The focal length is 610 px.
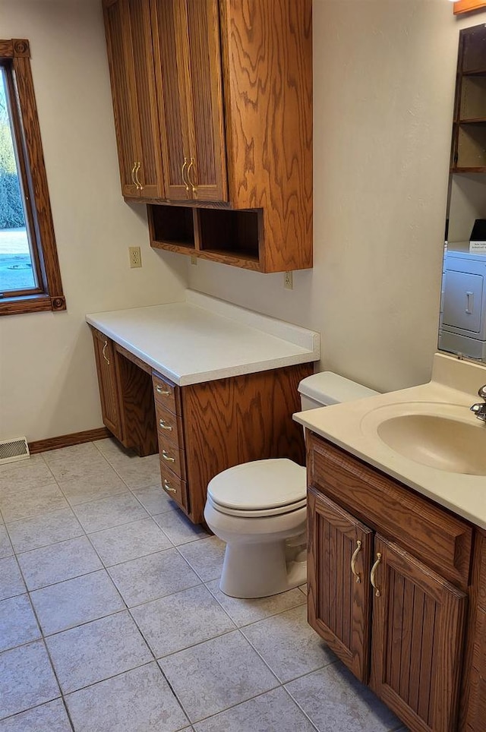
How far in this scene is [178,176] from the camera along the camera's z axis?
8.87 feet

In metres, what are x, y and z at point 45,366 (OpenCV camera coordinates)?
(-1.11, 0.00, 3.43)

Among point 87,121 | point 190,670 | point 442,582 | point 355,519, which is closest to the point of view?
point 442,582

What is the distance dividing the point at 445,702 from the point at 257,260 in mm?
1698

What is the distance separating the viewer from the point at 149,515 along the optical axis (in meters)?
2.80

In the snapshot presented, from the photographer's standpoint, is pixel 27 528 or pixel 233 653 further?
pixel 27 528

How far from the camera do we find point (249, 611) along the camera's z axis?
2152 mm

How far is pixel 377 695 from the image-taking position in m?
1.65

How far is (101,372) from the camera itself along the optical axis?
11.4 feet

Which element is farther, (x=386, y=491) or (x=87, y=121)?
(x=87, y=121)

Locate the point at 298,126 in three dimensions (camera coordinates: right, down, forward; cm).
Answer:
(21, -92, 237)

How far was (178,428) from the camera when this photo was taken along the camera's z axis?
2.47 m

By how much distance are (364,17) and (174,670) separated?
7.18ft

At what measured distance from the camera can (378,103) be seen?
204 centimetres

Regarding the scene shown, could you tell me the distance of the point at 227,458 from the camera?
2.55 meters

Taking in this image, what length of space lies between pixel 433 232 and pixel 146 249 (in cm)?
202

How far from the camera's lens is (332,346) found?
8.24ft

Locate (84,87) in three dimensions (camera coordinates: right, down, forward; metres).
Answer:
(-0.83, -1.45, 3.20)

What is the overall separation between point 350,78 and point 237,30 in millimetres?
434

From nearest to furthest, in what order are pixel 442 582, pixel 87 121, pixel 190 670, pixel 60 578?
1. pixel 442 582
2. pixel 190 670
3. pixel 60 578
4. pixel 87 121

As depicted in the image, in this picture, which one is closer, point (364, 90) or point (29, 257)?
point (364, 90)

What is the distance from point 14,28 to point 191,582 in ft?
8.91

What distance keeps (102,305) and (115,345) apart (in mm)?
457
